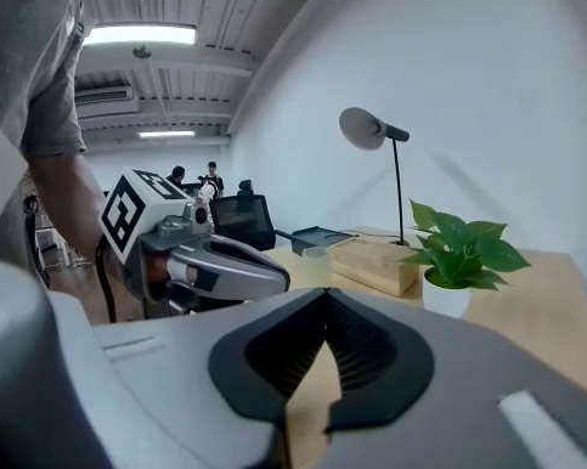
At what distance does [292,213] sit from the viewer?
187.0 cm

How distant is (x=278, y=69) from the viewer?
1566mm

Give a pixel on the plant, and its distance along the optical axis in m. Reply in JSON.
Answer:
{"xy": [466, 248], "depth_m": 0.204}

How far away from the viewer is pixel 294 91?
4.533 ft

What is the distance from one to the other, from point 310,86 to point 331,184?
2.748ft

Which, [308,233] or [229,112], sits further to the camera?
[229,112]

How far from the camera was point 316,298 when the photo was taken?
0.331 ft

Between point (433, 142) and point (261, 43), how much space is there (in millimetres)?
2579

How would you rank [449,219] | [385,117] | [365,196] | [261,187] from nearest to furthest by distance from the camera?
[449,219], [385,117], [365,196], [261,187]

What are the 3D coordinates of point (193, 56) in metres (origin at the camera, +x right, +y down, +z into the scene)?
(-1.387, -2.115, 1.570)

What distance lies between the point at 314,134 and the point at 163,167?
4.441 metres

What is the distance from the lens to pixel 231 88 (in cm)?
274.7

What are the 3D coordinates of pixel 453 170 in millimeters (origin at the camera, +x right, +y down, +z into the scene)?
(621, -232, 517)

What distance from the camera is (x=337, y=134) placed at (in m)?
1.057

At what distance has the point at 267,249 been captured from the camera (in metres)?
1.585

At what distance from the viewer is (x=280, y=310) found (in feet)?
0.276

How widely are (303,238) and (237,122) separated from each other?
3820 mm

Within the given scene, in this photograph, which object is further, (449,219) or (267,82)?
(267,82)
